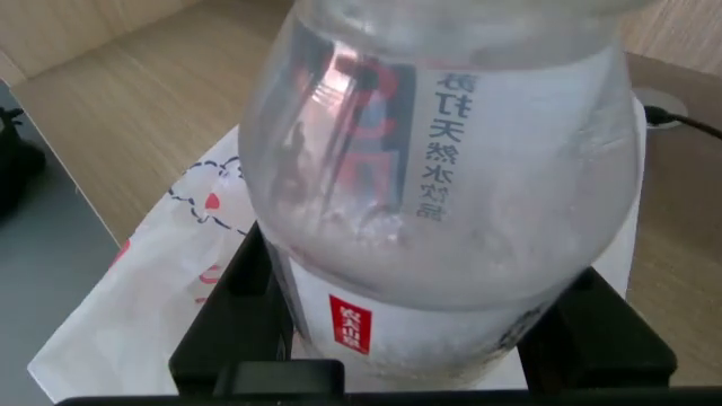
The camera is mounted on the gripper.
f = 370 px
The surface at (81, 59) and the surface at (131, 213) differ in depth, and the closer of them is the surface at (131, 213).
The Euclidean distance from the surface at (62, 53) to the surface at (69, 282) measures 89 centimeters.
The surface at (69, 282) is farther from the camera than the surface at (719, 287) by 87 centimeters.
The camera's distance to the surface at (62, 53) comes out to 48 centimeters.
The distance from the camera to the surface at (719, 197) is 27 centimeters.
From the viewpoint of this photo, the surface at (38, 99) is 45 centimeters away.
